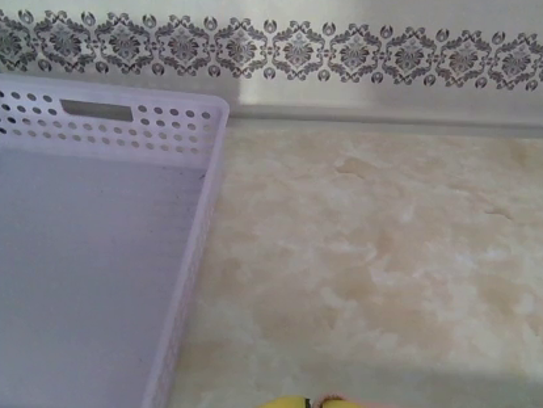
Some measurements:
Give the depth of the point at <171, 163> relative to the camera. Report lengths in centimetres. 53.3 centimeters
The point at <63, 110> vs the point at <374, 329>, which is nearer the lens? The point at <374, 329>
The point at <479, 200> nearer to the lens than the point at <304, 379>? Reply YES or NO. NO
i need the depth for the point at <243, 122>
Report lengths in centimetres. 59.2 centimeters
